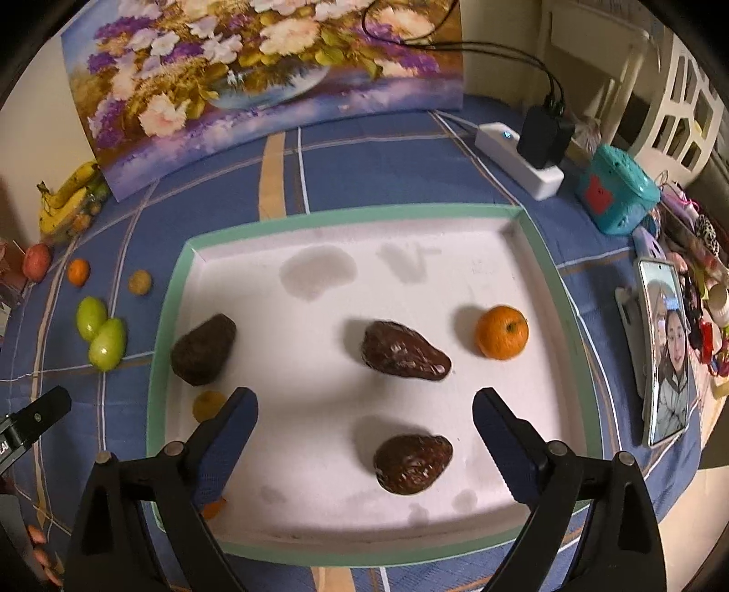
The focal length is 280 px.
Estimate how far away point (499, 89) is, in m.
0.363
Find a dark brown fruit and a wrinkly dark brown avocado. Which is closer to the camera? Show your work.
Dark brown fruit: pixel (408, 461), depth ≈ 12.5 cm
Wrinkly dark brown avocado: pixel (396, 350), depth ≈ 15.1 cm
Compare the depths: 12.5 < 15.1
Closer: dark brown fruit
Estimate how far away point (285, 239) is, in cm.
21.6
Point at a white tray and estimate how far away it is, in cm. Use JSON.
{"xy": [300, 284], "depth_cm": 20.7}
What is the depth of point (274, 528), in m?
0.133
